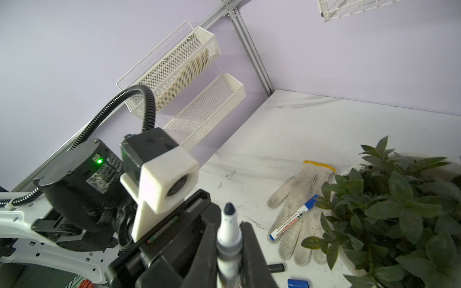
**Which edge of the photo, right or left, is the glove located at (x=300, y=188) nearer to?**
right

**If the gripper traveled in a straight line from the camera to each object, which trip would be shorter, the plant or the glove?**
the plant

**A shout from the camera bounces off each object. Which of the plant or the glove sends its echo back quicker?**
the plant

